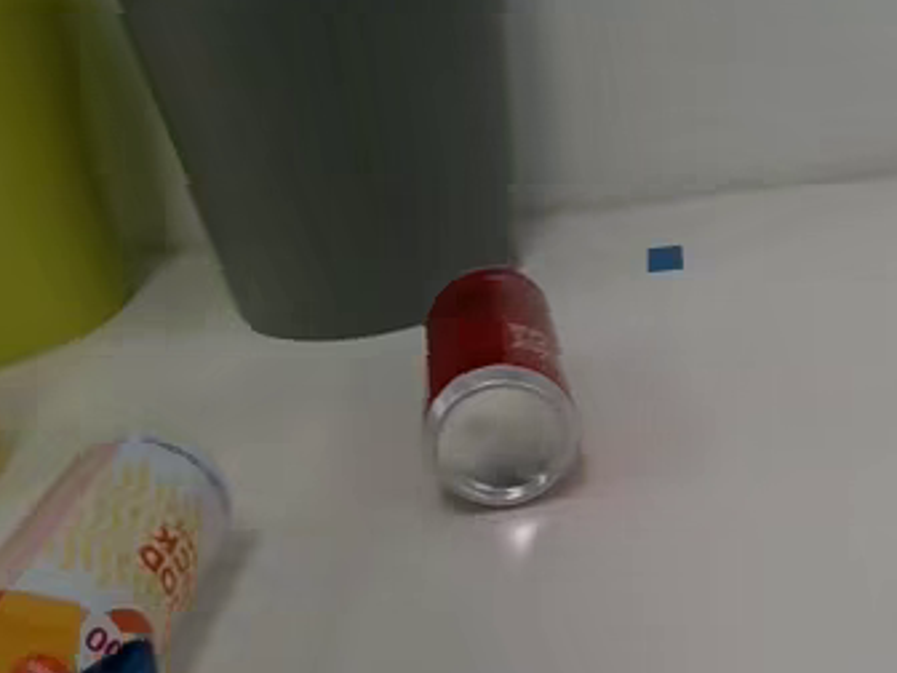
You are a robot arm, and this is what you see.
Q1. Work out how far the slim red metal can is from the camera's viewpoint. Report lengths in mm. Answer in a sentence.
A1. Along the camera's viewing axis, the slim red metal can is 340 millimetres out.

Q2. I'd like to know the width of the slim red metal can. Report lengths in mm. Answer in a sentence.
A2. The width across the slim red metal can works out to 47 millimetres.

